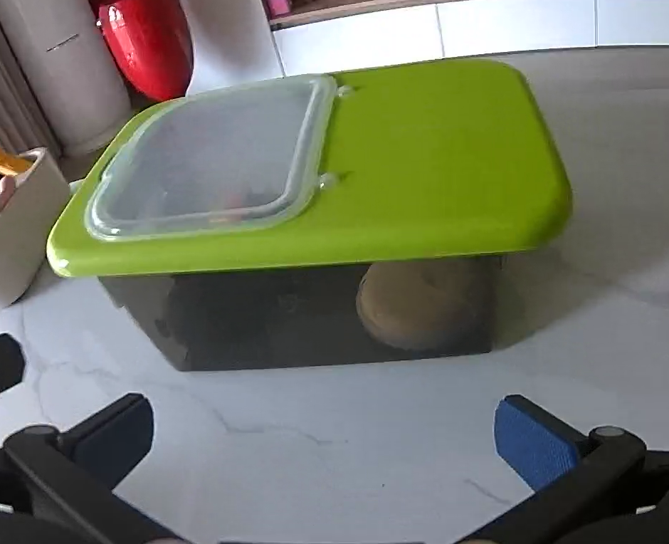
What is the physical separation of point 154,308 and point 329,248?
170 mm

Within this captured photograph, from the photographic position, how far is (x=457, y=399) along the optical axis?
0.393 metres

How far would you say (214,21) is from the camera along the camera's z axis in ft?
6.133

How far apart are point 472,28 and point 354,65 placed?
0.498 metres

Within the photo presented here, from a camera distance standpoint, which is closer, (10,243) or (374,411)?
(374,411)

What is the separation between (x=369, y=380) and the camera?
0.425 metres

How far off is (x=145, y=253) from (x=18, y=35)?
1925 millimetres

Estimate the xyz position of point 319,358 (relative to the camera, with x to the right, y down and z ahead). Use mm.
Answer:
(-12, 71, 433)

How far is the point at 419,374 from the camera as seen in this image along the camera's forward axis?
417mm

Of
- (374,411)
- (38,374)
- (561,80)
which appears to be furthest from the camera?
(561,80)

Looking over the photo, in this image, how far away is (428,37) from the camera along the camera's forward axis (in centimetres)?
191.6

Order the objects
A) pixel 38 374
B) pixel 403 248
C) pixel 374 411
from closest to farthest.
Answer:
1. pixel 403 248
2. pixel 374 411
3. pixel 38 374

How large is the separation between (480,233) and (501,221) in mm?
14

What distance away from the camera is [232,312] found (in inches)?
15.49

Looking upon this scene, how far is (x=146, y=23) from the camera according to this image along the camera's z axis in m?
1.531

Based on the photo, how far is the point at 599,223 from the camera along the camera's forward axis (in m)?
0.507

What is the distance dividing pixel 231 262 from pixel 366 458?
0.571 ft

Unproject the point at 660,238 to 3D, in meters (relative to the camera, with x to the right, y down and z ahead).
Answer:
(0.339, -0.037, 0.475)

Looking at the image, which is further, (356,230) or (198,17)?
(198,17)

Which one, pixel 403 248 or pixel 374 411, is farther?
pixel 374 411

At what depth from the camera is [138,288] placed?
0.384 m

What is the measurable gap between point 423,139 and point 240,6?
178.5cm

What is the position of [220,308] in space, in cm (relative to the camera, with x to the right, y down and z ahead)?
(-8.5, 2.7, 39.0)
